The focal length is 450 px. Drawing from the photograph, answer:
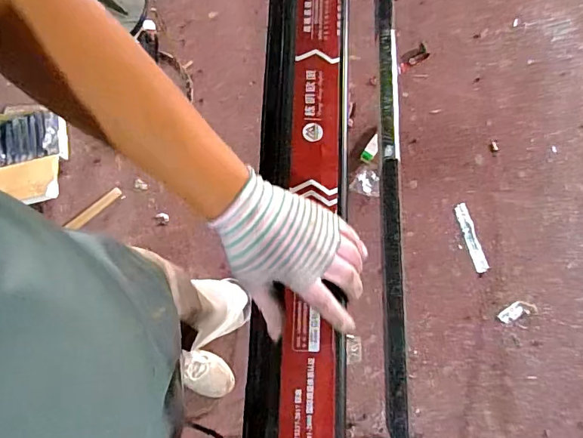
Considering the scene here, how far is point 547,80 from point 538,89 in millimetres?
55

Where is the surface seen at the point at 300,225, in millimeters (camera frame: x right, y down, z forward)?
(9, 6, 424)

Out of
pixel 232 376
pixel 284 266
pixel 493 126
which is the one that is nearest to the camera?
pixel 284 266

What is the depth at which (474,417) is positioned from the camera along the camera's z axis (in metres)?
1.366

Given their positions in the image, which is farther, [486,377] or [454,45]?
[454,45]

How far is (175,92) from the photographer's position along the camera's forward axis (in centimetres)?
37.3

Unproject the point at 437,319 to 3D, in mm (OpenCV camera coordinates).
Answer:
(460, 315, 1413)

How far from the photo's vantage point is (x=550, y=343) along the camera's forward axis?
143.4 cm

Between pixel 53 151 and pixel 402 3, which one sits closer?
pixel 53 151

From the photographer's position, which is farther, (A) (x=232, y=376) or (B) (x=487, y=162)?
(B) (x=487, y=162)

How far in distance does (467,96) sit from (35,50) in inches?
64.06

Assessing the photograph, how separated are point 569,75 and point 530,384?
3.713 ft

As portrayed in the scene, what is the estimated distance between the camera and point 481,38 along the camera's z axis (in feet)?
5.660

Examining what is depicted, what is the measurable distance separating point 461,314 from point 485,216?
1.141 ft

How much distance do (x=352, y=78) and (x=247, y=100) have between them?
0.395m

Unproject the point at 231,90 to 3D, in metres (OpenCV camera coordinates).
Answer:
(-0.216, -0.461, 1.618)

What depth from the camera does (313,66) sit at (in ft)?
1.706

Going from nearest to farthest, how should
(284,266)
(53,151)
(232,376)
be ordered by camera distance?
(284,266), (232,376), (53,151)

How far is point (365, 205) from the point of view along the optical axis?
58.95 inches

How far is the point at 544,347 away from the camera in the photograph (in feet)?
4.692

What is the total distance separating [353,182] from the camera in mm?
1508

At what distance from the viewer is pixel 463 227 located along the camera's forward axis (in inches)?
59.49

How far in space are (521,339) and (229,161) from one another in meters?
1.361
